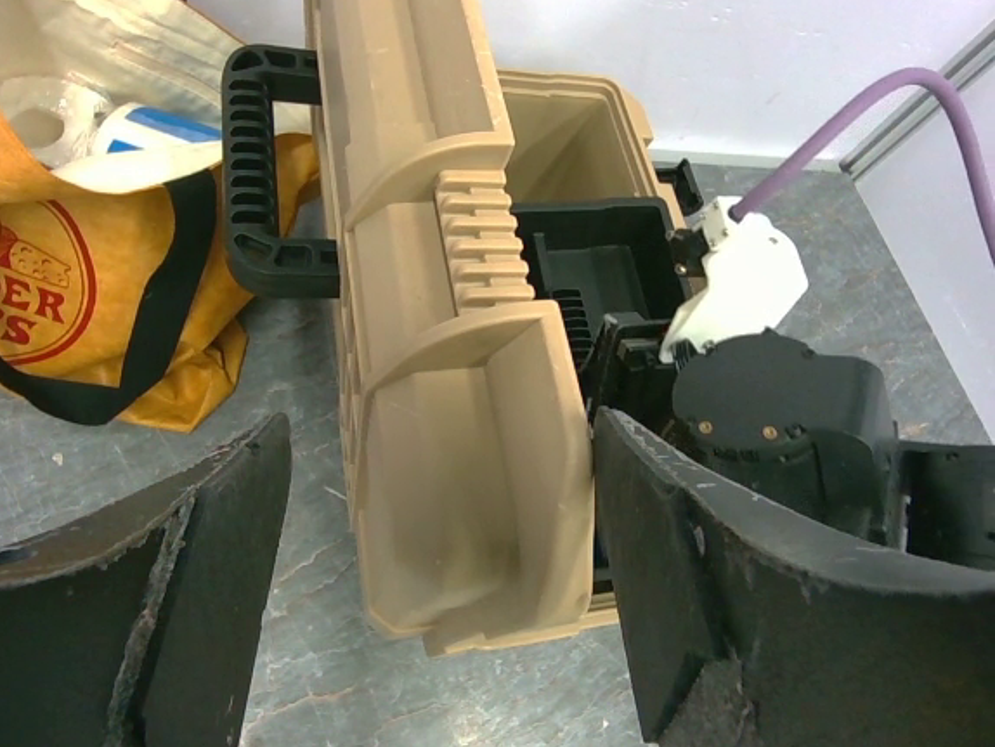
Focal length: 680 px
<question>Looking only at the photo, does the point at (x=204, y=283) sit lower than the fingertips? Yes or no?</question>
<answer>No.</answer>
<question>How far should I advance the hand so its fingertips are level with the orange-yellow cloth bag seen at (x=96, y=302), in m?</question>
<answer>0.233 metres.</answer>
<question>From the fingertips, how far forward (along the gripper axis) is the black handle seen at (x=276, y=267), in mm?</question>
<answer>129 millimetres.</answer>
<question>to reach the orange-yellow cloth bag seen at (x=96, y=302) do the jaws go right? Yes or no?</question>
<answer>No.</answer>
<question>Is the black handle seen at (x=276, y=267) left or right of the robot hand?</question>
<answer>Left.</answer>
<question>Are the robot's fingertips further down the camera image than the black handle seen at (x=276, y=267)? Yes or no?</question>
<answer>Yes.</answer>
